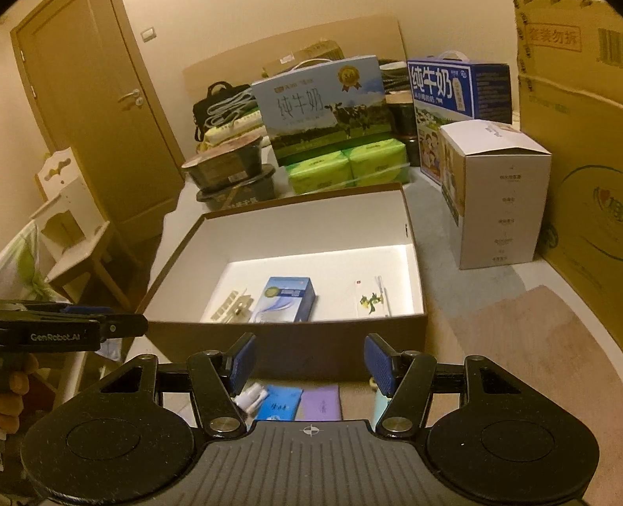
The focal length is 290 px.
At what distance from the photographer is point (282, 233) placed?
49.9 centimetres

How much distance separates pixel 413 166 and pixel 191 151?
1.495m

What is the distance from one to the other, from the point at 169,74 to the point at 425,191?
1.633 metres

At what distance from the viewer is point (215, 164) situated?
2.073ft

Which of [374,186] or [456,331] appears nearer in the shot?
[456,331]

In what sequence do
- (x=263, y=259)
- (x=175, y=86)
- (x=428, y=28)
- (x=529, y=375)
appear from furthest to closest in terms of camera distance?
(x=175, y=86) → (x=428, y=28) → (x=263, y=259) → (x=529, y=375)

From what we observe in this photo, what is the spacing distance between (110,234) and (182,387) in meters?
1.672

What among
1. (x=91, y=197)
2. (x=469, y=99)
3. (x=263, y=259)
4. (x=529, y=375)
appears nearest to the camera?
(x=529, y=375)

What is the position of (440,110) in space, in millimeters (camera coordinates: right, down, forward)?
(246, -276, 479)

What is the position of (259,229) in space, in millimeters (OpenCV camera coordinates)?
(-88, -41, 499)

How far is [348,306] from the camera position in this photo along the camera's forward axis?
40.8 cm

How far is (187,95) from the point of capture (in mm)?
1478

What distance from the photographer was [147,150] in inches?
63.52

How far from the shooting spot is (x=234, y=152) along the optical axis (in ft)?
2.039

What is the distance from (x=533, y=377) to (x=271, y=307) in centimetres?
34.7

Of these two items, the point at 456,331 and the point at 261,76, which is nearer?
the point at 456,331

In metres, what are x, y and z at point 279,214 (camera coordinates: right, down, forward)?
(-0.052, -0.063, 0.475)

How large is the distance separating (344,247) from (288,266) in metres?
0.102

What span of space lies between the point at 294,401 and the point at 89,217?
1.535 meters

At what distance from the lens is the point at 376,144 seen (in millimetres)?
619

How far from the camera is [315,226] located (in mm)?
481

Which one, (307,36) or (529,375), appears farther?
(307,36)

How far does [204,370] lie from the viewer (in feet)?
0.264
